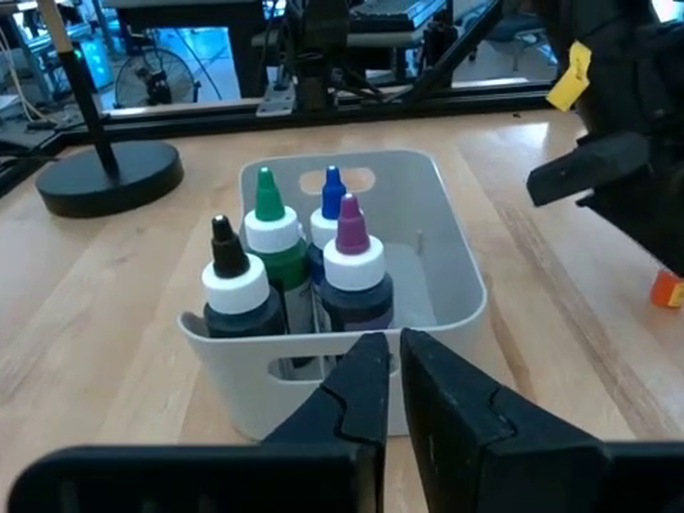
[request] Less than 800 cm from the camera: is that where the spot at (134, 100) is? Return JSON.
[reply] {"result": true}
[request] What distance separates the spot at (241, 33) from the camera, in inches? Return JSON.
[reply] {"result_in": 41.3}
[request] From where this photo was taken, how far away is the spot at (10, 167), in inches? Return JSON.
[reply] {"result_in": 23.0}
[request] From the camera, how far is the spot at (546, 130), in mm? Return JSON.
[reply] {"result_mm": 608}
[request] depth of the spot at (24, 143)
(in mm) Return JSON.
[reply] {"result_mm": 627}
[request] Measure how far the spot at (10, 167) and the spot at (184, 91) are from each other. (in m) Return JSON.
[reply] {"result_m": 2.865}
